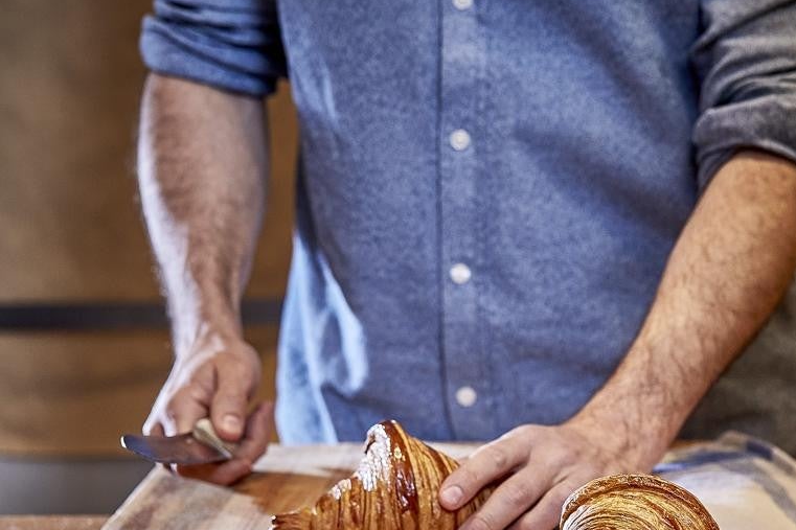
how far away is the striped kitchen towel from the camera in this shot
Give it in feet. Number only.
4.7
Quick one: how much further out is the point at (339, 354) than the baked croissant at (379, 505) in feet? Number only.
1.5
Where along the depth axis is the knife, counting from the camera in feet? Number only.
4.9
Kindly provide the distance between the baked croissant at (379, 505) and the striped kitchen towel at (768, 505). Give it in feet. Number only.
0.8
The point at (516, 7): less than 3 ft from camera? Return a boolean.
False
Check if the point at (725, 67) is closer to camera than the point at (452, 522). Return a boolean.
False
